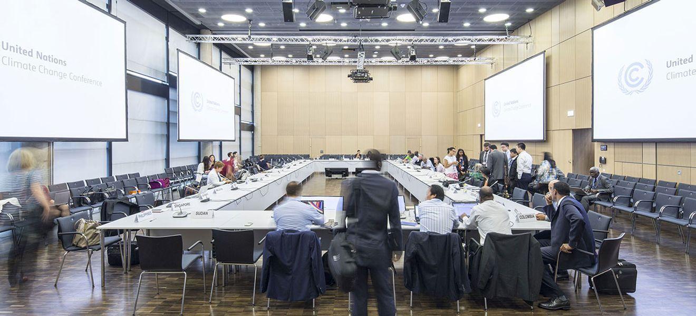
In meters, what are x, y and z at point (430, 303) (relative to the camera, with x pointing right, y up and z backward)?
(0.81, -1.43, -3.94)

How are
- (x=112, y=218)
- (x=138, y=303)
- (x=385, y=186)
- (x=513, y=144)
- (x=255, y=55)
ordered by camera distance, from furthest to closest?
(x=255, y=55) > (x=513, y=144) > (x=112, y=218) > (x=138, y=303) > (x=385, y=186)

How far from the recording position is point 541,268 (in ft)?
11.8

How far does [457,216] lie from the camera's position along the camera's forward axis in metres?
4.34

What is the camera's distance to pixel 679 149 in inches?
299

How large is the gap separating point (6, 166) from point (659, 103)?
11790mm

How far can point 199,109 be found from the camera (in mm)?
12352

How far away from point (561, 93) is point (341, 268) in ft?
35.2

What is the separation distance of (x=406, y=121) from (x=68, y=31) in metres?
16.2

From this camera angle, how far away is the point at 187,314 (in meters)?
3.69

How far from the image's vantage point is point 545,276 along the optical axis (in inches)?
150

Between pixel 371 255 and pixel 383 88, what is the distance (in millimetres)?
18850

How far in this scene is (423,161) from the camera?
1391 cm

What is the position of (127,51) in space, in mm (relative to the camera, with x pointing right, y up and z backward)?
(-5400, 2606, -9891)

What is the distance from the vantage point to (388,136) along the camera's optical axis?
68.8 ft

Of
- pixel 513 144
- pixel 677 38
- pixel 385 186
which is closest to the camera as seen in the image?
pixel 385 186

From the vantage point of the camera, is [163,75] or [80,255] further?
[163,75]

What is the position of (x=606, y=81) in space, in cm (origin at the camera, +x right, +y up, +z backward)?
(580, 171, -904)

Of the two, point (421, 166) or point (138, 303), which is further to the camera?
point (421, 166)

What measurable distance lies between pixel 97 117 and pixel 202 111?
16.3 ft

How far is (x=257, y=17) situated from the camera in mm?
12234

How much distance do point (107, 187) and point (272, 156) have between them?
42.5 ft
